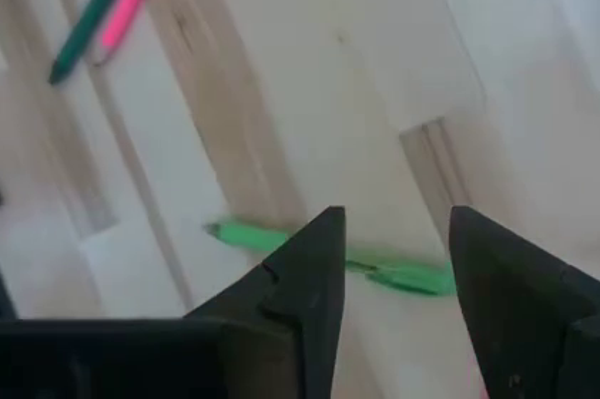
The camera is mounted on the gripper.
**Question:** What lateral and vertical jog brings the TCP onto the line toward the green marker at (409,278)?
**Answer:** Right 0.6 inches, down 3.0 inches.

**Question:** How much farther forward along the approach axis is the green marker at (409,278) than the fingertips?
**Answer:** About 3.2 inches.

